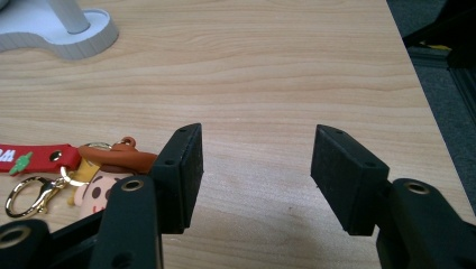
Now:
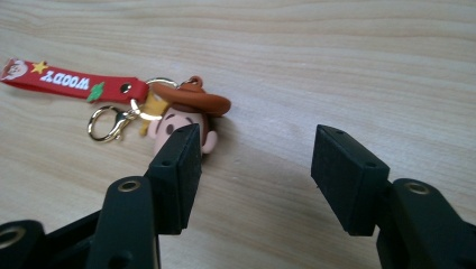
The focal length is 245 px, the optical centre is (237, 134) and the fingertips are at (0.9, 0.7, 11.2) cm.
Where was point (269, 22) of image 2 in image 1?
[205, 86]
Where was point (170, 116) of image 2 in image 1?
[97, 178]
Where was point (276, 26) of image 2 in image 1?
[211, 88]
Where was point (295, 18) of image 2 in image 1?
[228, 80]
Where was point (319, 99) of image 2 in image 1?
[253, 149]
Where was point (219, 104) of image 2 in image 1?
[151, 161]
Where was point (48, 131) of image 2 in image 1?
out of view
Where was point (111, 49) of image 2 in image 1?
[46, 119]
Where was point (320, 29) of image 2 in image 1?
[250, 88]
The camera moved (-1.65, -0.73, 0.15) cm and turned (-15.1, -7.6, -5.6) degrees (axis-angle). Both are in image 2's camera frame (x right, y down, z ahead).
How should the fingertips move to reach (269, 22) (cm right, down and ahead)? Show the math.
Match in image 1: (205, 86)
Lens distortion: small
Without the rotation = (205, 86) rotated by (15.1, 7.6, 5.6) degrees = (245, 13)
Shift in x = 245 - 269 = -24 px
Pixels from centre = 245 - 237 = 8 px
Depth = (focal length · move right - pixels from centre · move ahead) / shift = (245 · (-1.65) - 8 · 0.15) / (-24) = (-404.25 - 1.2) / (-24) = -405.45 / (-24) = 16.9 cm
Right of the camera = (x - centre x) · depth / focal length = (269 - 237) · 16.9 / 245 = 2.2 cm
Down from the camera = (y - centre y) · depth / focal length = (22 - 134) · 16.9 / 245 = -7.7 cm
Offset = (right, down, depth) - fingertips = (2.2, -7.7, 16.9) - (0.9, 0.7, 11.2) = (1.3, -8.4, 5.7) cm
Between the fingers? no
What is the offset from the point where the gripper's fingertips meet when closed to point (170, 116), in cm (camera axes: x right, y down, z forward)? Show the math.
Match in image 1: (97, 178)
Lens distortion: small
Without the rotation = (97, 178) rotated by (15.1, 7.6, 5.6) degrees = (138, 101)
Shift in x = 138 - 170 = -32 px
Pixels from centre = 138 - 237 = -99 px
Depth = (focal length · move right - pixels from centre · move ahead) / shift = (245 · (-1.65) - (-99) · 0.15) / (-32) = (-404.25 - (-14.85)) / (-32) = -389.4 / (-32) = 12.2 cm
Right of the camera = (x - centre x) · depth / focal length = (170 - 237) · 12.2 / 245 = -3.3 cm
Down from the camera = (y - centre y) · depth / focal length = (116 - 134) · 12.2 / 245 = -0.9 cm
Offset = (right, down, depth) - fingertips = (-3.3, -0.9, 12.2) - (0.9, 0.7, 11.2) = (-4.2, -1.6, 1.0) cm
Between the fingers? maybe
